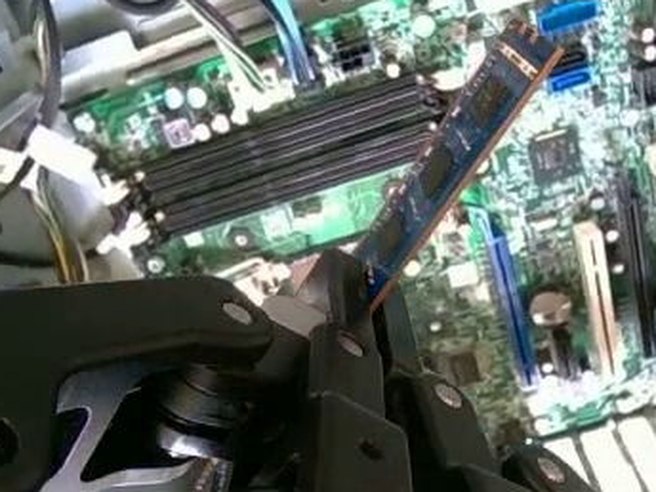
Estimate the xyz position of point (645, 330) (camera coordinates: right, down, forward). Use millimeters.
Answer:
(158, 42, 373)

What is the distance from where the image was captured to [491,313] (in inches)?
14.80

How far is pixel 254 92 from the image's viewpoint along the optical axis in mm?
302

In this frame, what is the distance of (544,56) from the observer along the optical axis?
12.8 cm

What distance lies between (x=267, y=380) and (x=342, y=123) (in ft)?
0.75

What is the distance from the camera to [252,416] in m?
0.11

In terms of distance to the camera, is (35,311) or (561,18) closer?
(35,311)

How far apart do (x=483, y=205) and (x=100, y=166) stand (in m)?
0.17

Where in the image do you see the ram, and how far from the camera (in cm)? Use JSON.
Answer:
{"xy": [466, 147], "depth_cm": 13.9}

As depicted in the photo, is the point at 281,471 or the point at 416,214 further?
the point at 416,214

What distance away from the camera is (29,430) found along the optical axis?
0.234ft

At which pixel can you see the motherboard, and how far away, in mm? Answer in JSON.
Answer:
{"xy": [555, 174], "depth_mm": 343}

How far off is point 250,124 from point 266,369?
0.23 metres

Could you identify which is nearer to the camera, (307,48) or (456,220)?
(307,48)

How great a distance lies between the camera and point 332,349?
12.0cm

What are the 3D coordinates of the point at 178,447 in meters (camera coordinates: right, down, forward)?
(-0.021, 0.029, 0.105)

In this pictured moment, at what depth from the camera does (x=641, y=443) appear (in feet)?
1.27

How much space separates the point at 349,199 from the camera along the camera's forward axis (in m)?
0.35

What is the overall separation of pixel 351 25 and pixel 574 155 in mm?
113
